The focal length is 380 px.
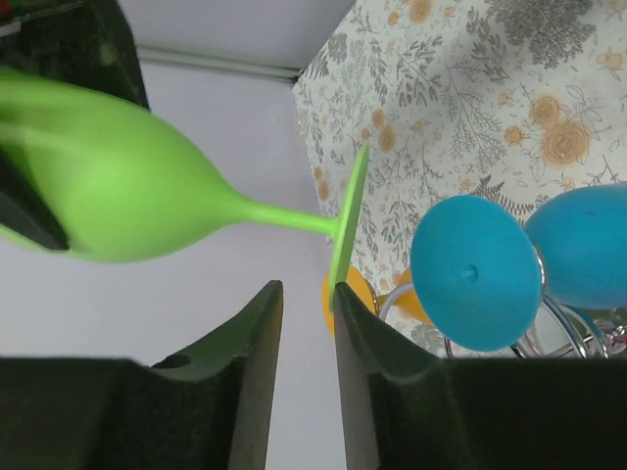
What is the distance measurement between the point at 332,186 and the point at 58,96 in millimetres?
602

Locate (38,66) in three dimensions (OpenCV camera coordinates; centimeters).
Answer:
(-14.2, -8.9, 19.3)

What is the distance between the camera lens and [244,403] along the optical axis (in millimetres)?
71

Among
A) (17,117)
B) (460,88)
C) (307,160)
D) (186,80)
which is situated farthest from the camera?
(307,160)

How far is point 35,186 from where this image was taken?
0.150m

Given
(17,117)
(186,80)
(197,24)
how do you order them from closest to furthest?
(17,117)
(197,24)
(186,80)

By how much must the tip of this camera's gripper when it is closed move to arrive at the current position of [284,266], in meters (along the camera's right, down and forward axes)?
(-0.058, 0.033, 0.594)

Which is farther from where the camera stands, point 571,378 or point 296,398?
point 296,398

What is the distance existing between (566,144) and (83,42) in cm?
41.2

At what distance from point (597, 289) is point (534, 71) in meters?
0.288

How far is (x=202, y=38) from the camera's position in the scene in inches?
28.13

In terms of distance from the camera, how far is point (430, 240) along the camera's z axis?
0.201 metres

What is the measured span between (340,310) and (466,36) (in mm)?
473

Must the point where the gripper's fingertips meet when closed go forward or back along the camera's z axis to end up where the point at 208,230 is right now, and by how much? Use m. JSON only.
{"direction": "forward", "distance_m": 0.023}

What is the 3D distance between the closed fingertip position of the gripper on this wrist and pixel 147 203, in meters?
0.074

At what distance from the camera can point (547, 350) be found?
39.8 cm

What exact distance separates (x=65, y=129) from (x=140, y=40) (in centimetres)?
66.2

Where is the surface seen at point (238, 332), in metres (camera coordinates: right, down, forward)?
(-0.019, 0.023, 0.094)

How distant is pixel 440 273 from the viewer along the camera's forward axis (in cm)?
19.9

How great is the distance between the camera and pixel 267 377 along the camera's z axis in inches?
4.14

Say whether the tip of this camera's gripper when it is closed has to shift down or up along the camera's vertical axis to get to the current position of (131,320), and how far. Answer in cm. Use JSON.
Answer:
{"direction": "down", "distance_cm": 10.7}

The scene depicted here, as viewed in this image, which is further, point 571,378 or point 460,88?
point 460,88

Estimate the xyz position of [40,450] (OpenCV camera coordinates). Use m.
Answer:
(-0.022, 0.017, 0.030)

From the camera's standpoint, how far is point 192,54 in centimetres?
74.0

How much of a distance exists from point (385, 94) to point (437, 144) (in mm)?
136

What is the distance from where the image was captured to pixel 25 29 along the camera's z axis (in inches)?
7.27

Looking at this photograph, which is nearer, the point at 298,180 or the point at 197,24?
the point at 197,24
